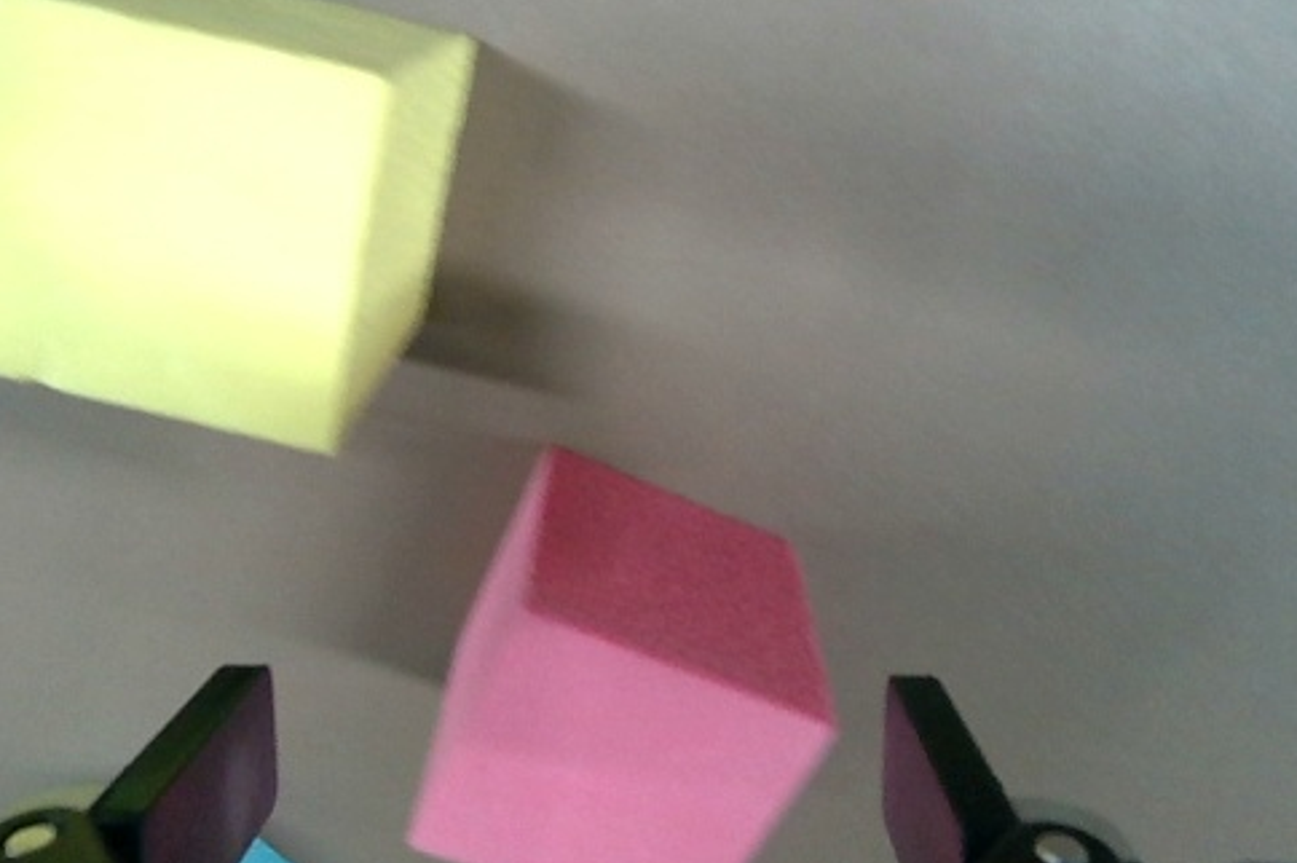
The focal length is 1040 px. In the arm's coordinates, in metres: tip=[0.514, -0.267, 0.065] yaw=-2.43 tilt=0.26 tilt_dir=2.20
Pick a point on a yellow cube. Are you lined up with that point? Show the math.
Yellow cube: pixel (186, 194)
Going straight down, the gripper lands at: (587, 670)
Offset right in the image ≈ -0.053 m
Offset up in the image ≈ 0.084 m
Image right, in the arm's axes = (cos(yaw), sin(yaw)) = (cos(-2.43), sin(-2.43)) = (-0.757, -0.653)
Image up, in the arm's axes = (-sin(yaw), cos(yaw)) = (0.653, -0.757)
Move = offset right * image right + offset up * image up = -0.053 * (-0.757, -0.653) + 0.084 * (0.653, -0.757) = (0.095, -0.029) m
Target = tip + move = (0.514, -0.267) + (0.095, -0.029) = (0.609, -0.296) m
Distance to move = sqrt(0.095^2 + (-0.029)^2) = 0.099 m
Lined up (within 0.02 m)? 0.099 >= 0.02, so no
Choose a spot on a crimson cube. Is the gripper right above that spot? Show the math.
Crimson cube: pixel (625, 695)
Going straight down, the gripper lands at: (587, 670)
Offset right in the image ≈ 0.007 m
Offset up in the image ≈ -0.006 m
Image right, in the arm's axes = (cos(yaw), sin(yaw)) = (cos(-2.43), sin(-2.43)) = (-0.757, -0.653)
Image up, in the arm's axes = (-sin(yaw), cos(yaw)) = (0.653, -0.757)
Move = offset right * image right + offset up * image up = 0.007 * (-0.757, -0.653) + (-0.006) * (0.653, -0.757) = (-0.009, 0.000) m
Target = tip + move = (0.514, -0.267) + (-0.009, 0.000) = (0.505, -0.267) m
Distance to move = sqrt((-0.009)^2 + 0.000^2) = 0.009 m
Lined up (within 0.02 m)? 0.009 < 0.02, so yes
